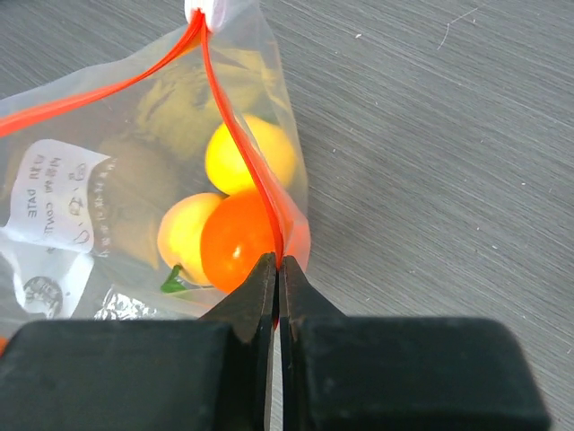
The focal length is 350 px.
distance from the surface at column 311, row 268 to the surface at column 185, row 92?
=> 23.5cm
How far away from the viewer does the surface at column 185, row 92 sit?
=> 38.6cm
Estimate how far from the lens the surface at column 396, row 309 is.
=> 32.5cm
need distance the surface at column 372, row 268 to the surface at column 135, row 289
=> 23.7cm
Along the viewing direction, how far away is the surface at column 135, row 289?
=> 35.8cm
